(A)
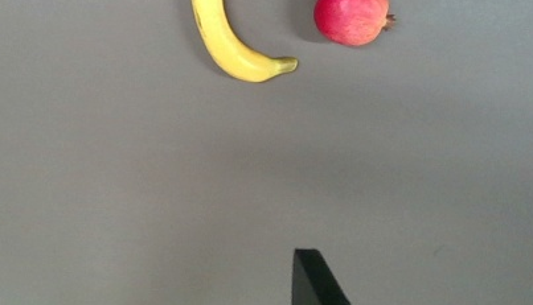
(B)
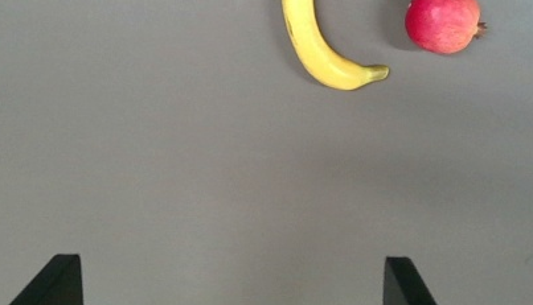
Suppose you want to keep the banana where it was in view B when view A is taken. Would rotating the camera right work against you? Yes
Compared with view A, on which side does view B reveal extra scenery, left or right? Left
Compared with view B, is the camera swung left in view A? No
